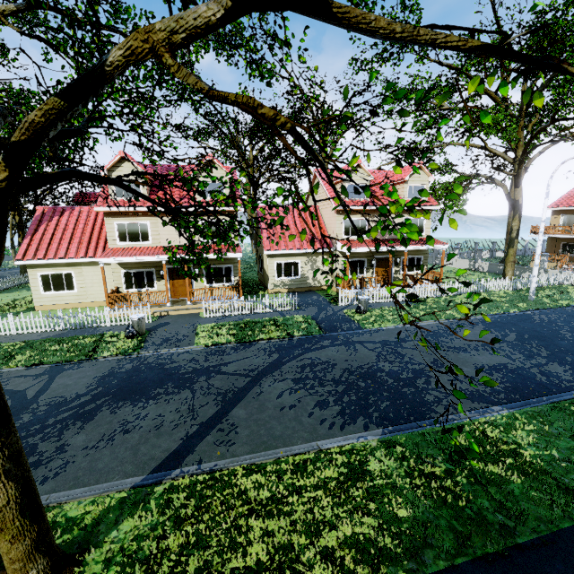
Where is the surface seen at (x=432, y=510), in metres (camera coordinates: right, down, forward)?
(2.58, 3.97, 5.09)

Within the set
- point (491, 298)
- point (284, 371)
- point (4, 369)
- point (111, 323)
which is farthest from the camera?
point (491, 298)

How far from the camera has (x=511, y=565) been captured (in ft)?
14.0

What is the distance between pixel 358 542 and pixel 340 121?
605cm

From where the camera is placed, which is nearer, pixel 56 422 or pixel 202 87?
pixel 202 87

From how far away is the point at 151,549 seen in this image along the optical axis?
454 cm

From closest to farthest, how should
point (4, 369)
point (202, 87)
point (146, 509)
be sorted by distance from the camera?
point (202, 87) → point (146, 509) → point (4, 369)

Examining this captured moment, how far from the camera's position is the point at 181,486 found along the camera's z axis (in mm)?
5766

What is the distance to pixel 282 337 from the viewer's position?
1362 centimetres

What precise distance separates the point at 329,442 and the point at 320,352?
5.14m

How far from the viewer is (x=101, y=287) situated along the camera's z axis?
19.0 m

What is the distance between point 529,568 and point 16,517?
7.18 meters

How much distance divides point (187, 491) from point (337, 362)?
6680 mm

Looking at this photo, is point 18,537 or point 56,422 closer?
point 18,537

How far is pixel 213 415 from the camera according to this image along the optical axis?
26.4 feet

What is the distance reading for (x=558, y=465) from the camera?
602 centimetres

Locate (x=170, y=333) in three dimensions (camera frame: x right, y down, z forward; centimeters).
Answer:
(-579, 230, 1430)

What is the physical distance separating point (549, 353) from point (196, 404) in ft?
44.0

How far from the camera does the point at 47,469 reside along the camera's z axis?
250 inches

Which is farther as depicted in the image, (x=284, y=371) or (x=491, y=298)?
(x=491, y=298)

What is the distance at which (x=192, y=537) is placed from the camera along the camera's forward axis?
476 centimetres

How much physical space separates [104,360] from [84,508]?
24.3ft

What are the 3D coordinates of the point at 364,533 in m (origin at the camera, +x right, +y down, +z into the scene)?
(1.30, 4.11, 4.79)
